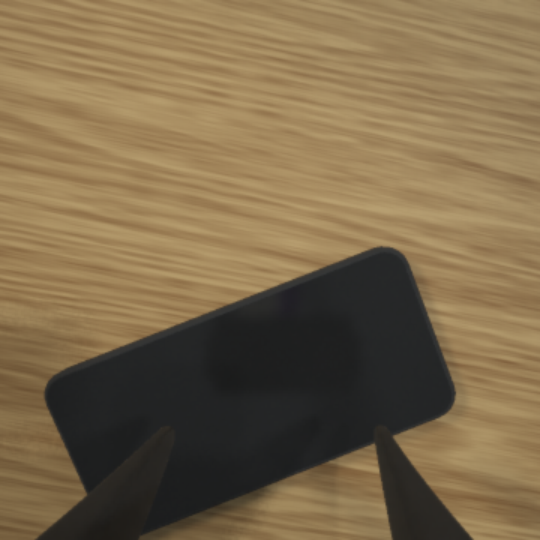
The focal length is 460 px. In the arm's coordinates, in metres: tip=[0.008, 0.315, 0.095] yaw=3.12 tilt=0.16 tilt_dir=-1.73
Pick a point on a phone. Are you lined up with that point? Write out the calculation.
Phone: pixel (260, 386)
Going straight down, the gripper lands at: (279, 394)
Error right in the picture: about -0.007 m
Error up in the picture: about 0.003 m
Picture right, in the arm's axes = (cos(yaw), sin(yaw)) = (cos(3.12), sin(3.12)) = (-1.000, 0.022)
Picture up, in the arm's axes = (-sin(yaw), cos(yaw)) = (-0.022, -1.000)
Move = error right * picture right + error up * picture up = -0.007 * (-1.000, 0.022) + 0.003 * (-0.022, -1.000) = (0.007, -0.003) m
Goal = tip + move = (0.008, 0.315) + (0.007, -0.003) = (0.015, 0.312) m
Distance to move = sqrt(0.007^2 + (-0.003)^2) = 0.008 m
Lined up (within 0.02 m)? 0.008 < 0.02, so yes
